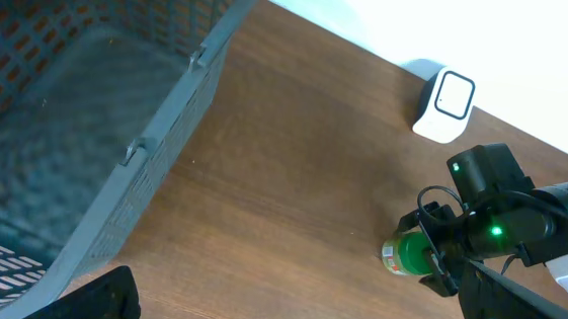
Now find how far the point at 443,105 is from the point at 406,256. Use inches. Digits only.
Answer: 12.7
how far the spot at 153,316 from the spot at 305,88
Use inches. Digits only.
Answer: 18.4
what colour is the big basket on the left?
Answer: The basket is grey-blue.
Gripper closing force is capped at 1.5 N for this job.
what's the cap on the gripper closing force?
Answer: 1.5 N
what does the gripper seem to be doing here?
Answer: Grasping or placing a round object
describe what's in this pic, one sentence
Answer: A black robotic gripper is at a green-ended round object on a brown wooden surface, with a grey-blue basket on the left and a small white object with a dark edge near the top right.
